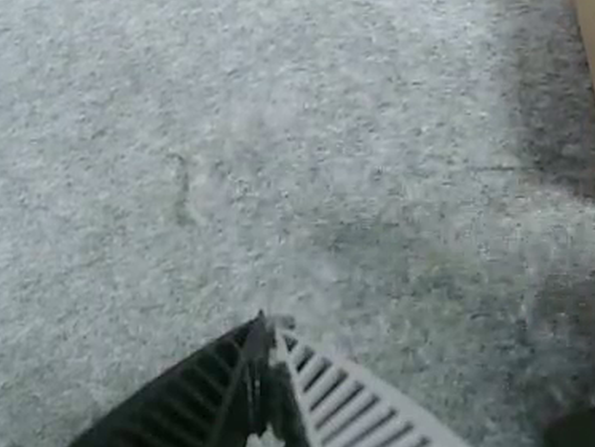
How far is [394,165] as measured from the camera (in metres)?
0.283

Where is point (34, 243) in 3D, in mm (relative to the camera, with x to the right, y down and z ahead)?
(-106, 8, 292)

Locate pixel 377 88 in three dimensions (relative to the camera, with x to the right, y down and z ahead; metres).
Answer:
(0.036, -0.060, 0.320)

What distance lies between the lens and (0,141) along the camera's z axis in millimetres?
346

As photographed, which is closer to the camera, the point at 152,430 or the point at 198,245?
the point at 152,430

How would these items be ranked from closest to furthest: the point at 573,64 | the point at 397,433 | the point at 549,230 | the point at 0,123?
the point at 397,433, the point at 549,230, the point at 573,64, the point at 0,123

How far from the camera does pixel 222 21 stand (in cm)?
38.6

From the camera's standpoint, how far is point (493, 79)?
1.013 ft

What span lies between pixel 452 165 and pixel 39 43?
252 mm

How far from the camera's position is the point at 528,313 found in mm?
224

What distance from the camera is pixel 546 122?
0.284m

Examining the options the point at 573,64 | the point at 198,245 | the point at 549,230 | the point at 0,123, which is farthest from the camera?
the point at 0,123

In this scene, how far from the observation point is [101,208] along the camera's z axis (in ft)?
0.980

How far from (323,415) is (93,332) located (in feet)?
0.555

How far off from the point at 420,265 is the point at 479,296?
2.3cm

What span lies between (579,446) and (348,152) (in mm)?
150

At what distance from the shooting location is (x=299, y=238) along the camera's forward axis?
0.266 metres

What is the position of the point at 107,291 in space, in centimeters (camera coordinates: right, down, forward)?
(-7.0, 2.5, 26.6)

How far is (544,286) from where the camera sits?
0.755 feet

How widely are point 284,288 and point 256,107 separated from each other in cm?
10.8

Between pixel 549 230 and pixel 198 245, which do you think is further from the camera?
pixel 198 245

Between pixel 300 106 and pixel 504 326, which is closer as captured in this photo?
pixel 504 326

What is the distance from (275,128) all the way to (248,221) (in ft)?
0.182
